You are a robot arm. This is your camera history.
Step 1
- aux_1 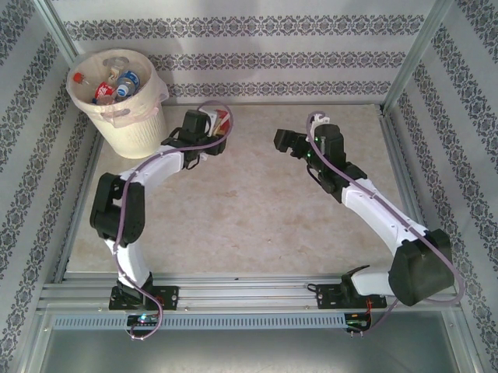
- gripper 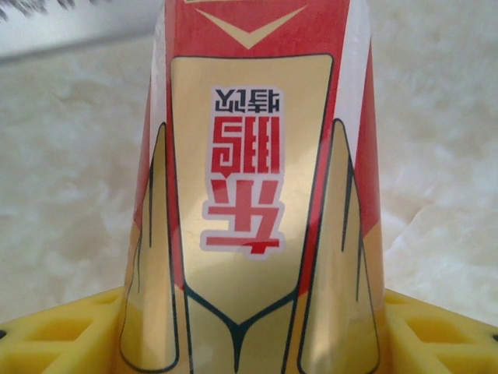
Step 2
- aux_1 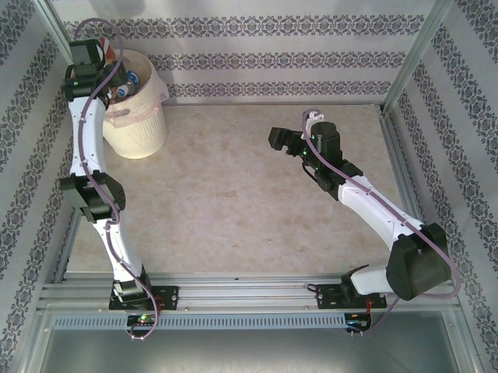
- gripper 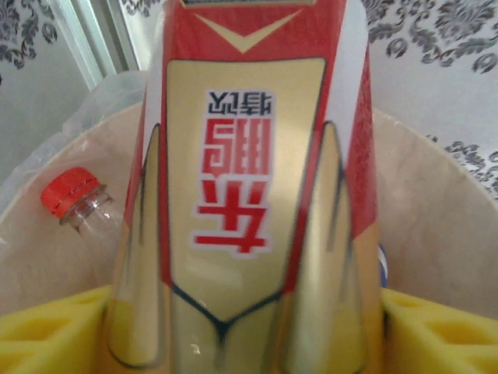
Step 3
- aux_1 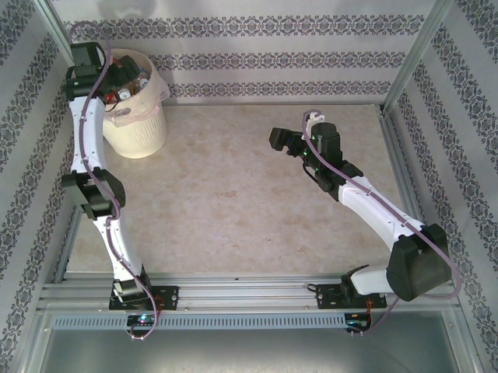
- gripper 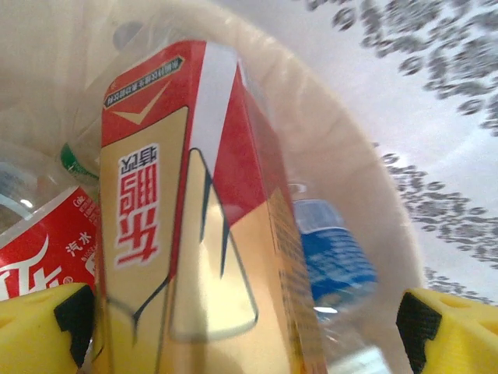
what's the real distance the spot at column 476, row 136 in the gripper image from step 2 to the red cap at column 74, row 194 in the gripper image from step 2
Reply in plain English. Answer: Estimated: 31.0 cm.
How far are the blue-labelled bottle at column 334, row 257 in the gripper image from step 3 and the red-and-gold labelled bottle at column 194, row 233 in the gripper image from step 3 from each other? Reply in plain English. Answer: Roughly 7.1 cm.
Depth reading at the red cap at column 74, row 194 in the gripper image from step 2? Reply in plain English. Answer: Approximately 16.9 cm.
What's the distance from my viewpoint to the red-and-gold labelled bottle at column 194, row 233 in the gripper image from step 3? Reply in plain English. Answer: The camera is 7.6 cm from the red-and-gold labelled bottle at column 194, row 233 in the gripper image from step 3.
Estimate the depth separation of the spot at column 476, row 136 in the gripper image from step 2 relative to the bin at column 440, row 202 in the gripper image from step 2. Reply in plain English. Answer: 7.6 cm farther.
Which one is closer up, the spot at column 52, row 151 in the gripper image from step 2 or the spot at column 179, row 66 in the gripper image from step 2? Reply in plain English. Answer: The spot at column 179, row 66 in the gripper image from step 2, I think.
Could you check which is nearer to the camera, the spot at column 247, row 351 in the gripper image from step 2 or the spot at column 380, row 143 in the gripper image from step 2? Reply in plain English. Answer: The spot at column 247, row 351 in the gripper image from step 2 is closest.
